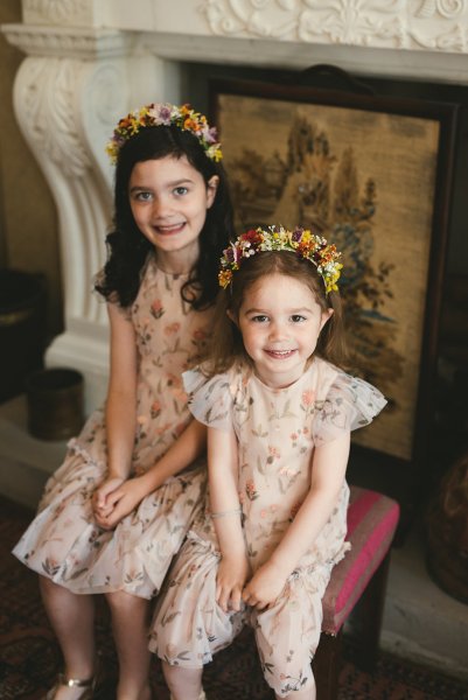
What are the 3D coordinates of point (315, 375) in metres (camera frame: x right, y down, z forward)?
(0.15, 0.05, 1.58)

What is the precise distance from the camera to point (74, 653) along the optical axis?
1761 mm

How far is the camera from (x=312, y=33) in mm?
1920

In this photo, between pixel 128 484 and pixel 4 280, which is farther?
pixel 4 280

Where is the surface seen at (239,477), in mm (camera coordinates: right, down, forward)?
(11, 235, 1617)

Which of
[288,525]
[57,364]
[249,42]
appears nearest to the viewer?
[288,525]

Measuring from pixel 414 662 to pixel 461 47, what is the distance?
1315 mm

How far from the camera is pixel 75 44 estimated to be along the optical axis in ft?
7.19

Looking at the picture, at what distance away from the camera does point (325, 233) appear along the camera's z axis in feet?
7.00

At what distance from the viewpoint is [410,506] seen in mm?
2105

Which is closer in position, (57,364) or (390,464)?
(390,464)

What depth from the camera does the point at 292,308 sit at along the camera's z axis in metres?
1.49

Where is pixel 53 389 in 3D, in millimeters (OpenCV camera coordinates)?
(-512, 111, 2492)

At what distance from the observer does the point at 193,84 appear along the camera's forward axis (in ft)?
8.00

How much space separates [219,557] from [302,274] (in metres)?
0.52

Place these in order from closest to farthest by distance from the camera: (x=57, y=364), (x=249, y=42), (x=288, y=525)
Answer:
1. (x=288, y=525)
2. (x=249, y=42)
3. (x=57, y=364)

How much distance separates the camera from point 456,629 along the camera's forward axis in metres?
1.89

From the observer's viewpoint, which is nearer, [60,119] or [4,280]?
[60,119]

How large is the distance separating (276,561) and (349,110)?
3.43 ft

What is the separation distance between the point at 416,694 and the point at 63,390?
1207mm

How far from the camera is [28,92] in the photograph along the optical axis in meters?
2.29

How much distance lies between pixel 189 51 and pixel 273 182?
1.28 ft

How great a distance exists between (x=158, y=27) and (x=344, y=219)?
66 centimetres
